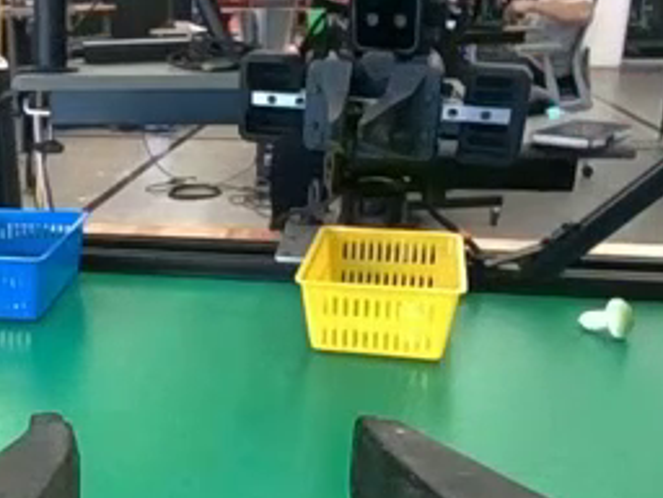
Input: What's the camera's distance to the spot at pixel (159, 71)? A rough figure will do.
Output: The spot at pixel (159, 71) sits about 1117 millimetres away.
Input: Need the closer of the spot at pixel (413, 263) and the spot at pixel (405, 81) to the camera.
Output: Pretty sure it's the spot at pixel (405, 81).
Input: Distance, the spot at pixel (428, 405) to the spot at pixel (159, 71)? A rough figure will do.
Output: It's about 721 millimetres.
Input: Estimate how far the spot at pixel (413, 263) lies from the spot at pixel (50, 367) in the physical scene. A rough figure will do.
Output: Looks like 308 millimetres.
Input: How far away does the spot at pixel (37, 372) sit from the point where this was shot? A rough figure will do.
Output: Maybe 553 millimetres.
Input: For this image, determine the depth of the spot at pixel (115, 367). A rough figure will do.
Output: Maybe 571 millimetres.
